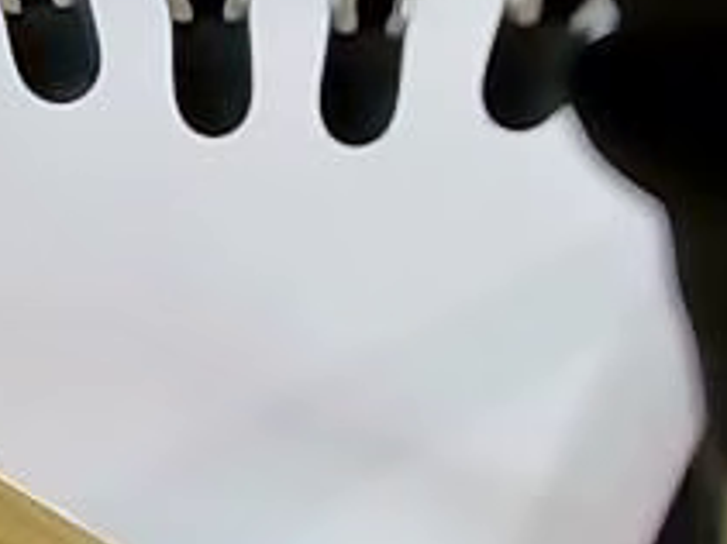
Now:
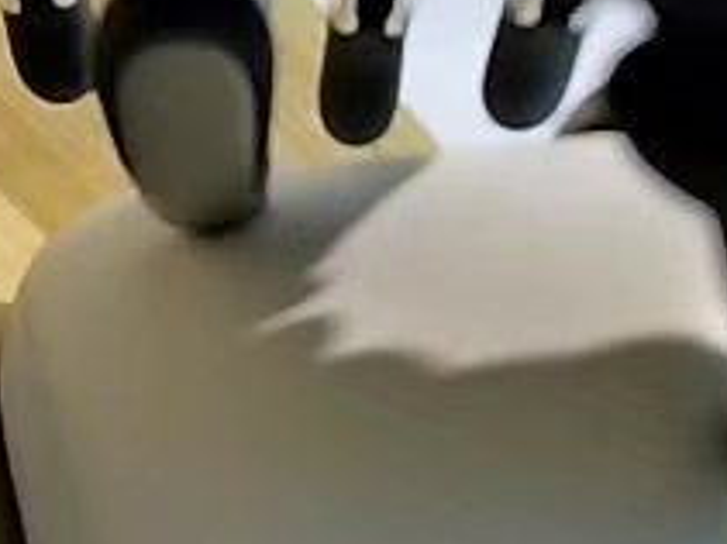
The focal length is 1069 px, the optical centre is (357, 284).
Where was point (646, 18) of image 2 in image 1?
on the gripper
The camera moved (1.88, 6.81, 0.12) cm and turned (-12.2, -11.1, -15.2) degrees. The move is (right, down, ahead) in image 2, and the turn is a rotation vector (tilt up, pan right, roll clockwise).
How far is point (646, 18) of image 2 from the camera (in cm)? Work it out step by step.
Same point in image 1: it moves with the camera, so can't triangulate
Estimated depth ≈ 6.4 cm
